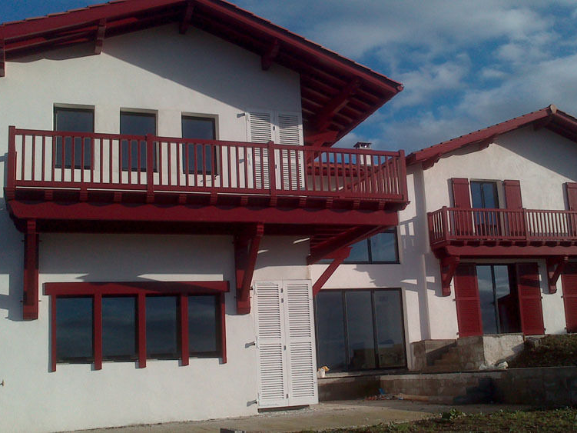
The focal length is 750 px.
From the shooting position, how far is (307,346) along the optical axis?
14.8m

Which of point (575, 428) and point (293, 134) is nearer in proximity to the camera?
point (575, 428)

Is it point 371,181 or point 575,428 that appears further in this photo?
point 371,181

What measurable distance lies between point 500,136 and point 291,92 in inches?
425

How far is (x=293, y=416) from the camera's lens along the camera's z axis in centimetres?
1378

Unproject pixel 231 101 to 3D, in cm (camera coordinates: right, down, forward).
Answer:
(-117, -238, 1564)

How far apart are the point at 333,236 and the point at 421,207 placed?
783 centimetres

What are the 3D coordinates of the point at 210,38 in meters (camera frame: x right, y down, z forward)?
(-1.63, -3.73, 15.94)

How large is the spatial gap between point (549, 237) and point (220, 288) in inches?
504

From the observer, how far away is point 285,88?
16.1 meters

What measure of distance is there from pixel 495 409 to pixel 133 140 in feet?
26.3

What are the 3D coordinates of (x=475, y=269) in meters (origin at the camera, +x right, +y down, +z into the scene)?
(5.79, 1.65, 23.16)

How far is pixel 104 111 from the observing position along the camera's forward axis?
14648 millimetres

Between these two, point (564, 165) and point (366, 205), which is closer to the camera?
point (366, 205)

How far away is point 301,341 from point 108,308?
373cm

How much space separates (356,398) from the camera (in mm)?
20032

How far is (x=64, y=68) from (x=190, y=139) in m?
3.13

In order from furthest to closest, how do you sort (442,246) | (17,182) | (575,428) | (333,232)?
(442,246) > (333,232) > (17,182) > (575,428)

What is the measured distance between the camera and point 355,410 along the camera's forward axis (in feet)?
47.8

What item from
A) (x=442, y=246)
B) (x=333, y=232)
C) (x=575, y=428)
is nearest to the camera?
(x=575, y=428)

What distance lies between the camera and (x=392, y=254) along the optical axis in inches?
885

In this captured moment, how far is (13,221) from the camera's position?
43.7 ft

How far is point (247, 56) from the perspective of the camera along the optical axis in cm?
1603
